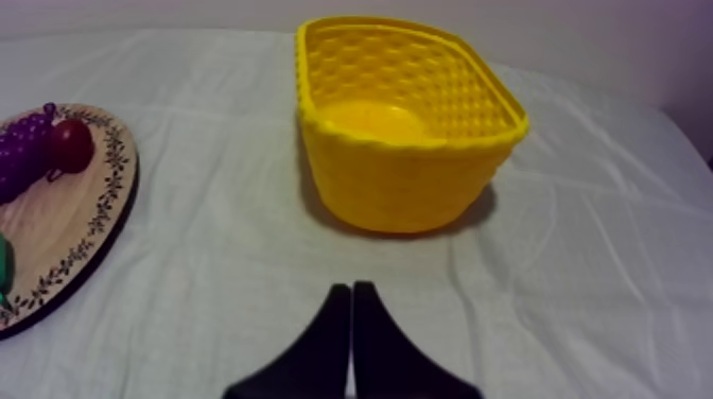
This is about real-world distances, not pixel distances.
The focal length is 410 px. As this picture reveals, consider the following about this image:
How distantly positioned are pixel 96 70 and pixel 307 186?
371 mm

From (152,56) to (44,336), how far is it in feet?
1.353

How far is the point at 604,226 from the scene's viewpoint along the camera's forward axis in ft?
1.256

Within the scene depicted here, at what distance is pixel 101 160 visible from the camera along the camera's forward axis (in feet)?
1.089

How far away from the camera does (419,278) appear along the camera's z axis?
310 mm

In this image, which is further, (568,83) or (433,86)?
(568,83)

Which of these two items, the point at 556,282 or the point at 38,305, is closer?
the point at 38,305

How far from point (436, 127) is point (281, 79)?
0.200 m

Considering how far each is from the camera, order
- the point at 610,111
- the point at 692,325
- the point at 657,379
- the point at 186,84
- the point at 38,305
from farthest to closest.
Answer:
1. the point at 610,111
2. the point at 186,84
3. the point at 692,325
4. the point at 657,379
5. the point at 38,305

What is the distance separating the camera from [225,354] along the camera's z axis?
0.243 metres

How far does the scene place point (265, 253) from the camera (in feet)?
1.000

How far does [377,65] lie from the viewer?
432 millimetres

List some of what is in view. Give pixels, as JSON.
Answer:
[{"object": "basket", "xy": [403, 138]}]

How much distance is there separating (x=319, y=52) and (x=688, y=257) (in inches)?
18.58

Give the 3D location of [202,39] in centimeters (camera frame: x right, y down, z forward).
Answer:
(-24.4, -23.7, 53.8)

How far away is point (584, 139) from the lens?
496mm

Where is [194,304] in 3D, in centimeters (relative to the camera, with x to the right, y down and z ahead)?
(-12.1, 7.2, 26.4)

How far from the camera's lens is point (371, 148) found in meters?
0.253
